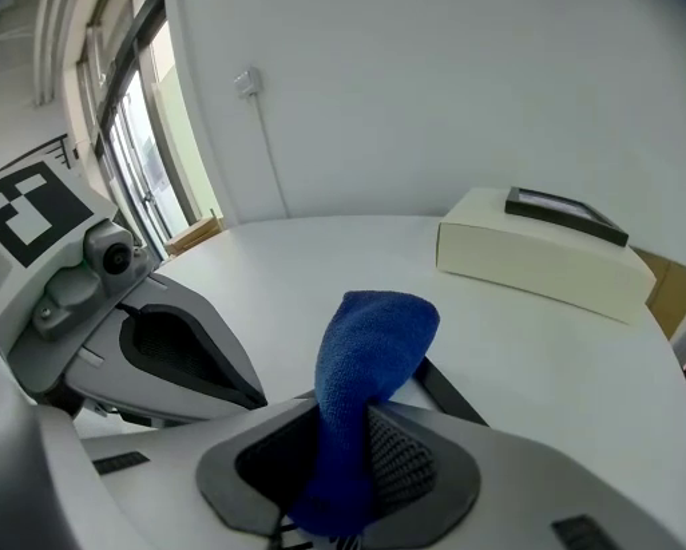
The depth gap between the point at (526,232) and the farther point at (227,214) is 663 millimeters.
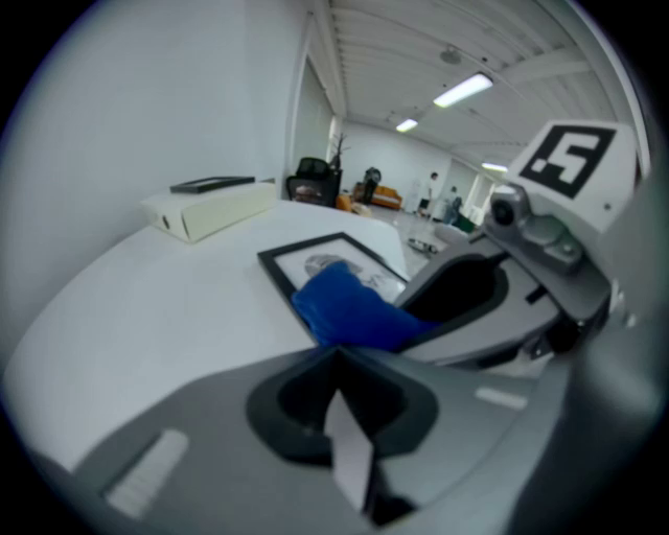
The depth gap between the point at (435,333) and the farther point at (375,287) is 103 millimeters.
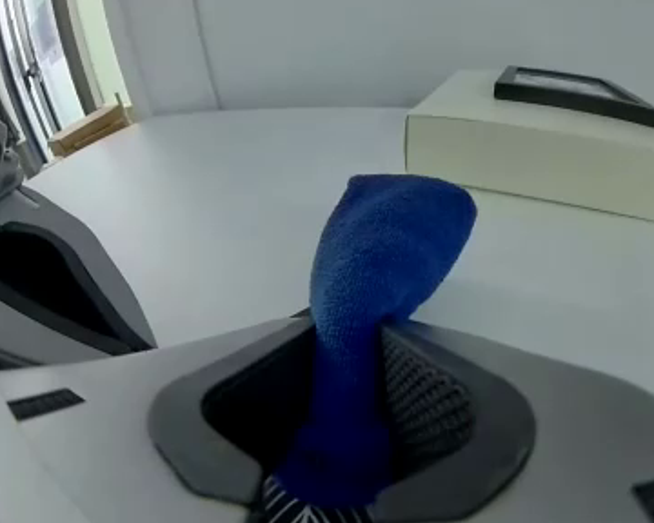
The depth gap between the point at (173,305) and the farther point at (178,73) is 394 millimeters.
